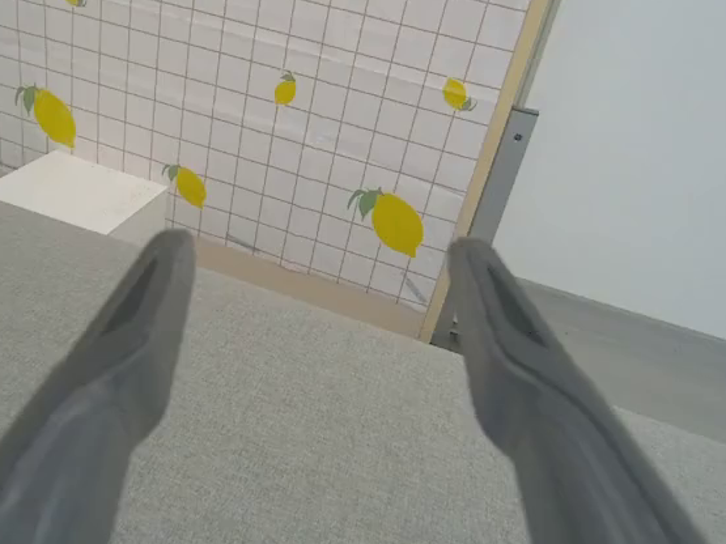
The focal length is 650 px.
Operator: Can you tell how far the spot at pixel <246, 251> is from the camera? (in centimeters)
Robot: That's 103.0 centimeters.
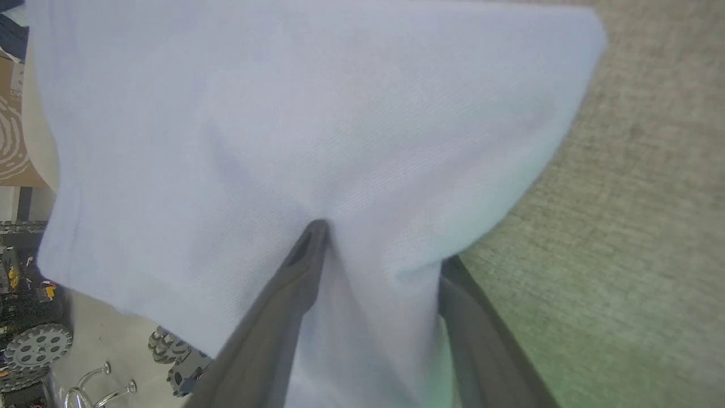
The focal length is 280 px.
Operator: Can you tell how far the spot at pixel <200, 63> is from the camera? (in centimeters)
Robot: That's 13.9 centimeters.
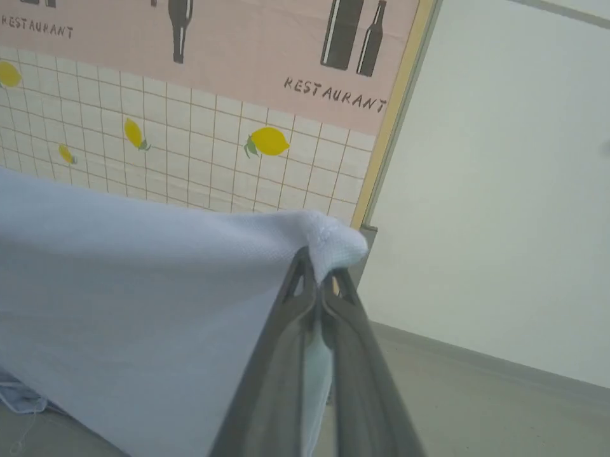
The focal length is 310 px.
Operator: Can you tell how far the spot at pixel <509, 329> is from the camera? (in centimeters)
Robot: That's 83.3 centimeters.
